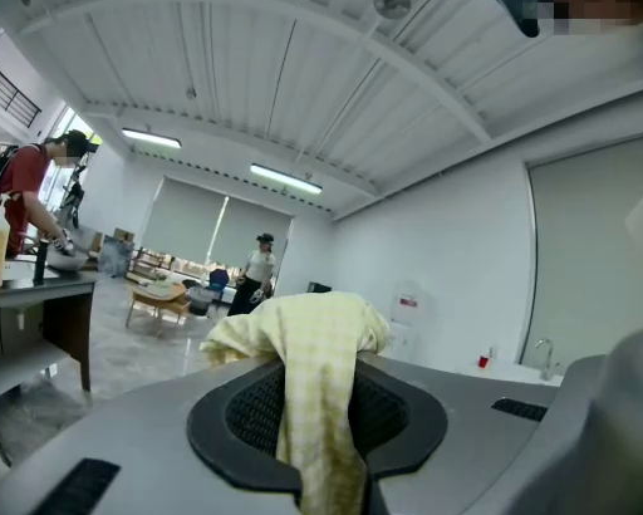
The camera depth at the spot at (348,185) is 2.90 meters.
In the comparison between the spot at (358,162) and the spot at (183,302), the closer to the camera is the spot at (183,302).
The estimated depth of the spot at (170,205) from the camera is 3.02 meters.
Between the spot at (476,275) and the spot at (394,150), the one more in the foreground is the spot at (476,275).
The z-distance from the camera to the spot at (302,263) is 3.86 meters.
The actual distance between the spot at (302,263) and the spot at (348,185) is close to 1.78 meters.
